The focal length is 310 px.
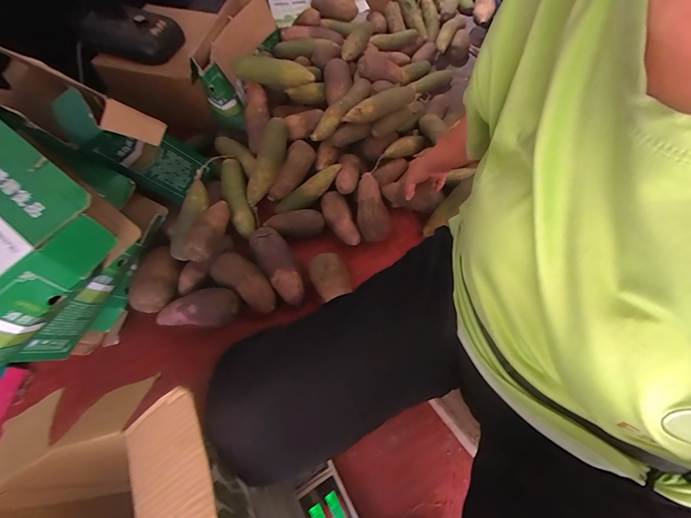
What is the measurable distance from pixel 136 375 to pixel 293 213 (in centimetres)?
52.3

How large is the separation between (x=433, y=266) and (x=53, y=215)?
0.502 meters

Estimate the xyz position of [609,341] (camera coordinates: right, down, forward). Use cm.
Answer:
(15.5, 4.8, 18.3)

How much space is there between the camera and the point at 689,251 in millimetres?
133

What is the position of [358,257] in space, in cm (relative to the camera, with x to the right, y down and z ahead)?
(3.1, -0.4, 76.8)

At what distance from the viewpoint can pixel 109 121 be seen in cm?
52.4

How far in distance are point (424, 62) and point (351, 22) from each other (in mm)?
289

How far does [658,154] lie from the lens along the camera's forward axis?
131 mm

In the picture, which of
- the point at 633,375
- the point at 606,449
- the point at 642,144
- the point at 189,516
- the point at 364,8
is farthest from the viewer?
the point at 364,8

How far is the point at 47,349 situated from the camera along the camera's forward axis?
555mm

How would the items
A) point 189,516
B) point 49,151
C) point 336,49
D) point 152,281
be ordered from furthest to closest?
point 336,49, point 152,281, point 49,151, point 189,516

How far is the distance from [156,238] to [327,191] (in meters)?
0.423

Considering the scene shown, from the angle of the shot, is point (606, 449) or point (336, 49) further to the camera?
point (336, 49)

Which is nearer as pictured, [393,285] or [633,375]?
[633,375]

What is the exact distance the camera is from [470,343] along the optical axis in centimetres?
31.3

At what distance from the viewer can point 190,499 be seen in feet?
0.717

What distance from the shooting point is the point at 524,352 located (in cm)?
25.4

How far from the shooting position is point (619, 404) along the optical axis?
0.626 feet

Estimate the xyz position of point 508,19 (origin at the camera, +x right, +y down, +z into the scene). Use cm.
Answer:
(12.7, -18.8, 24.5)

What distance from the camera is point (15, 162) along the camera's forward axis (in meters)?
0.450

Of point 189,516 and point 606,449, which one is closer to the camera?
point 189,516

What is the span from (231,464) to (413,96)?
0.911 m

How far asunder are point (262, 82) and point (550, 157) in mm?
789
